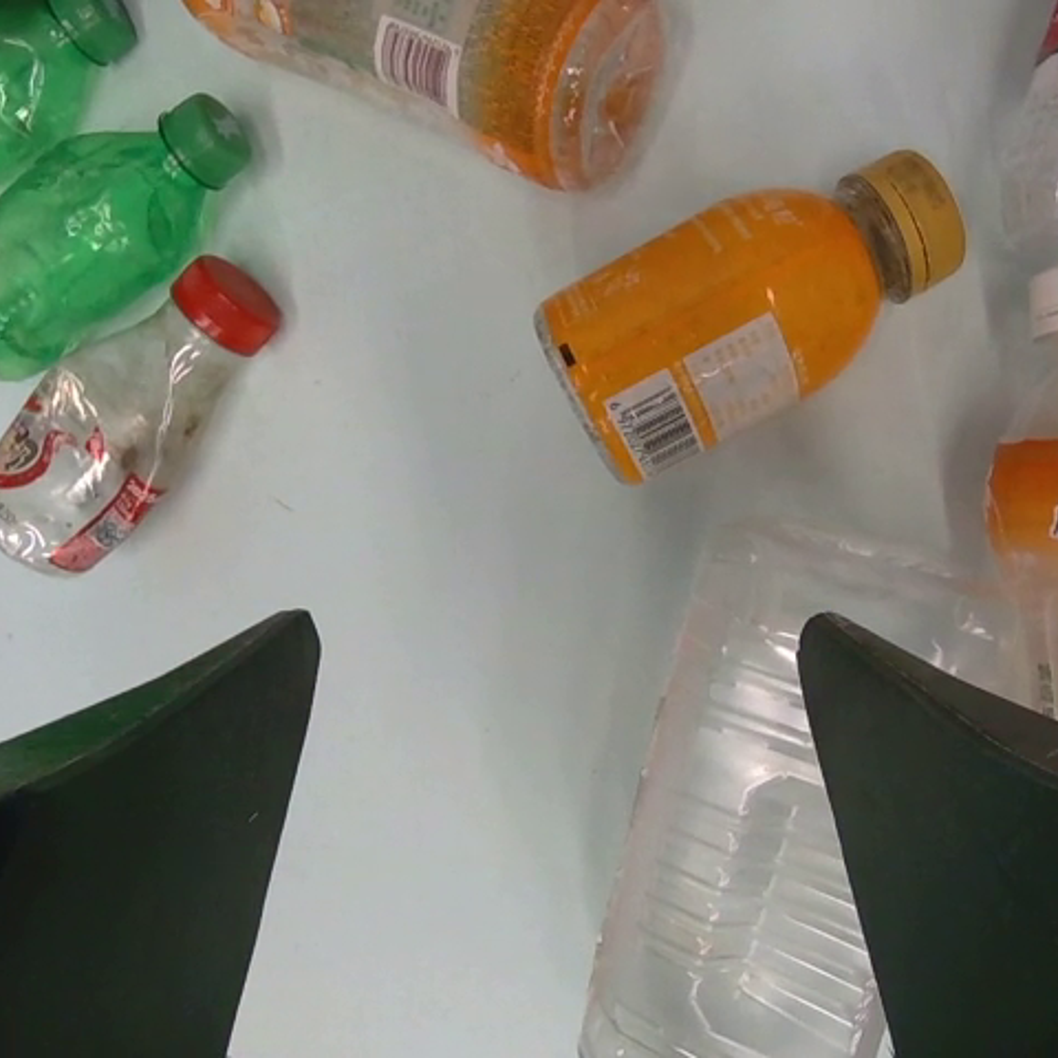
gripper aperture needed for the stubby orange-filled bottle @ column 741, row 309 (inches)? Leave out the unit.
Answer: 2.3
How long is it, the stubby orange-filled bottle @ column 741, row 309 (inches)? Leave out the unit.
Answer: 4.6
